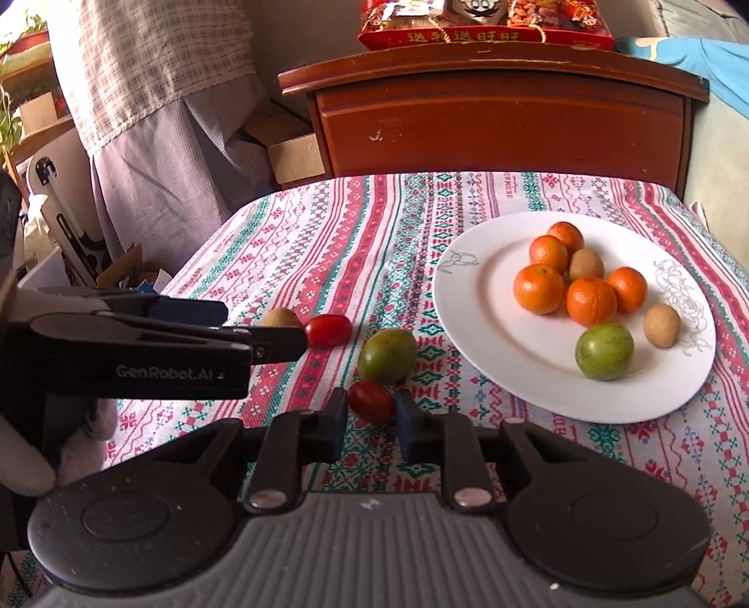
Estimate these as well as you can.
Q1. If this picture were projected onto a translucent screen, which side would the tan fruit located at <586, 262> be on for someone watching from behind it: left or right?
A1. left

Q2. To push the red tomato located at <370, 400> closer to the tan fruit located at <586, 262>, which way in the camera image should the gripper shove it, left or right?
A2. right

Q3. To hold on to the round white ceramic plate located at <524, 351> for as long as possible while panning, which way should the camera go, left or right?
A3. right

